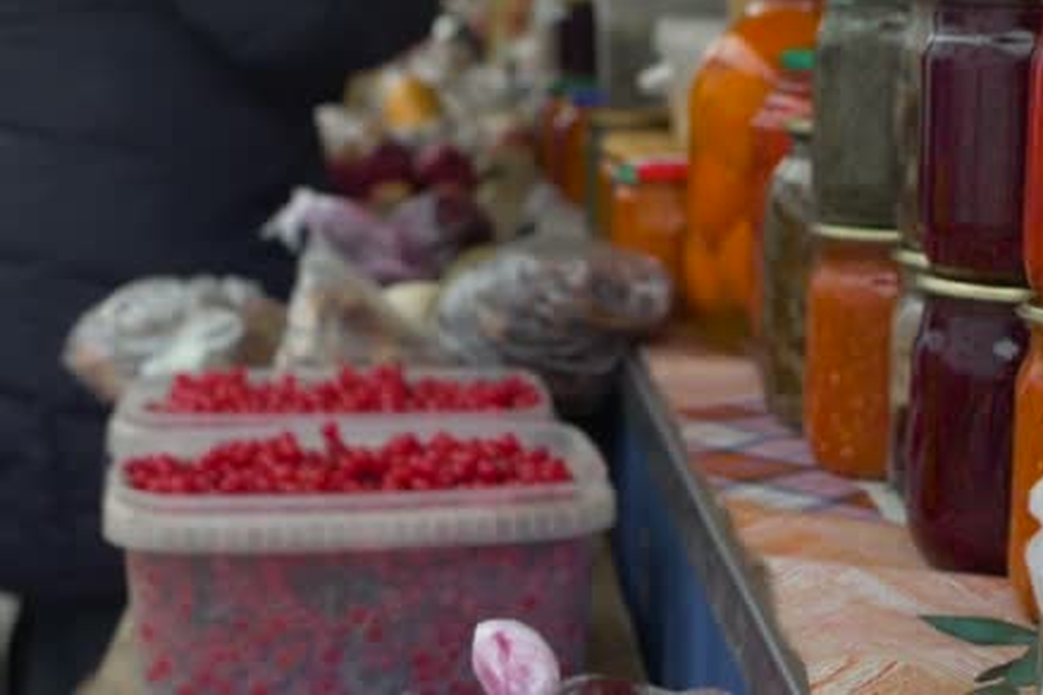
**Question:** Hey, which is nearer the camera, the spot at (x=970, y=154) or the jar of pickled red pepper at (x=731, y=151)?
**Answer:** The closer one is the spot at (x=970, y=154).

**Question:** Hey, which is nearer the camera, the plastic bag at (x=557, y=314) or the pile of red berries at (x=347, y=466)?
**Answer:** The closer one is the pile of red berries.

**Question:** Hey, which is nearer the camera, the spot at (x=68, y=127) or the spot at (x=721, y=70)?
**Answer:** The closer one is the spot at (x=721, y=70).

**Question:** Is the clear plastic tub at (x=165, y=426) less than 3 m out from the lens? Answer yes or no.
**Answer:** yes

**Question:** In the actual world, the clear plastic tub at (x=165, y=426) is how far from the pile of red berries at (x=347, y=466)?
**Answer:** About 0.18 m, straight-line.

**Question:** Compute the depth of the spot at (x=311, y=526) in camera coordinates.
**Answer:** Looks like 1.57 m.

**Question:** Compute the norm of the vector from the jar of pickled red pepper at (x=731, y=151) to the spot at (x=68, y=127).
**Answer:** Approximately 0.58 m.

